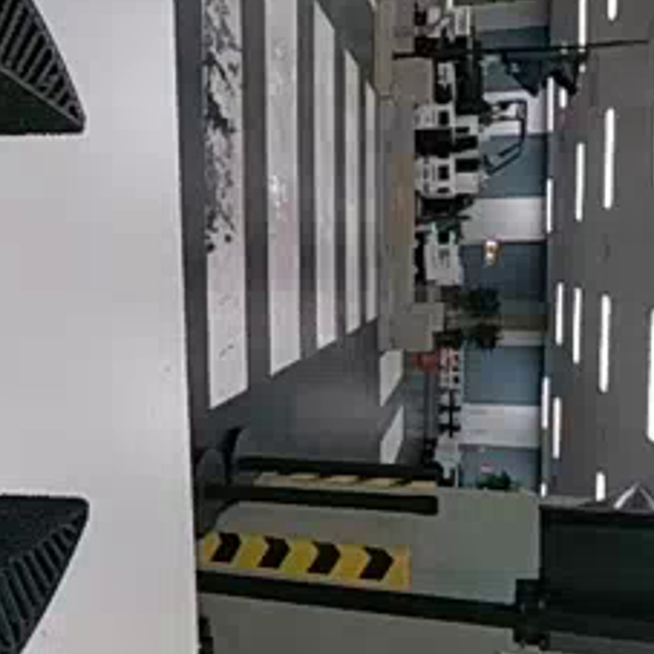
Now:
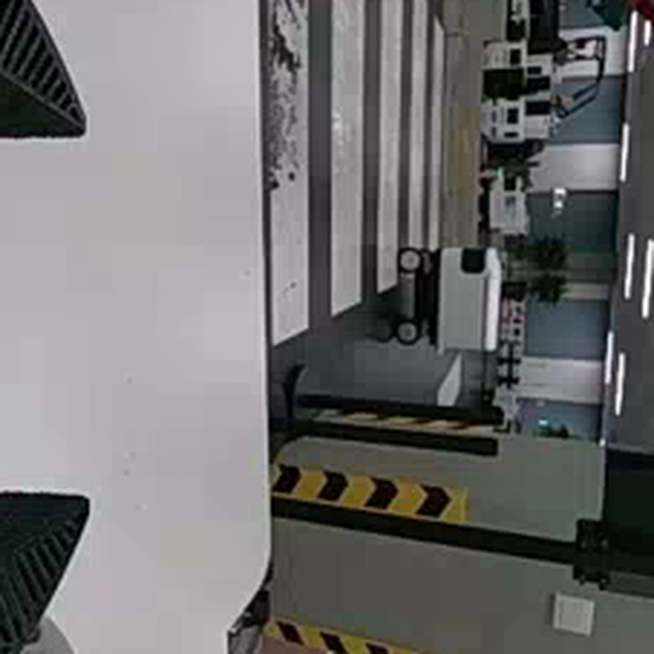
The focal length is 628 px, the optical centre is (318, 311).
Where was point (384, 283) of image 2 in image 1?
[324, 339]
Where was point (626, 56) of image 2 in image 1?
[546, 117]
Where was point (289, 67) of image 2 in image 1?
[224, 133]
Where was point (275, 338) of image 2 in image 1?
[212, 401]
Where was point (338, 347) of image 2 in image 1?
[280, 405]
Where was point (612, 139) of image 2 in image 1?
[537, 193]
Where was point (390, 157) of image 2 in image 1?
[326, 215]
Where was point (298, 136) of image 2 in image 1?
[233, 199]
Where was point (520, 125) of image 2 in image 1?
[450, 181]
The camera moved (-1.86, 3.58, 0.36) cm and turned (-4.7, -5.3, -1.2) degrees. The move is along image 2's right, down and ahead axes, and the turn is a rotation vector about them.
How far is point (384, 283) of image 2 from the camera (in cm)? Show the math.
Match in image 1: (324, 339)
Lens distortion: small
With the camera's turn undone = (324, 339) rotated by (4.7, 5.3, 1.2) degrees = (382, 288)
Parallax in y = 288 - 283 = 5 px, too small to triangulate
Depth by eye ≈ 423.1 cm
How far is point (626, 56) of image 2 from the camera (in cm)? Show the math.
Match in image 1: (546, 117)
Lens distortion: small
With the camera's turn undone = (546, 117) rotated by (4.7, 5.3, 1.2) degrees = (627, 56)
Parallax in x = 627 - 626 = 1 px, too small to triangulate
Depth by eye ≈ 1212.4 cm
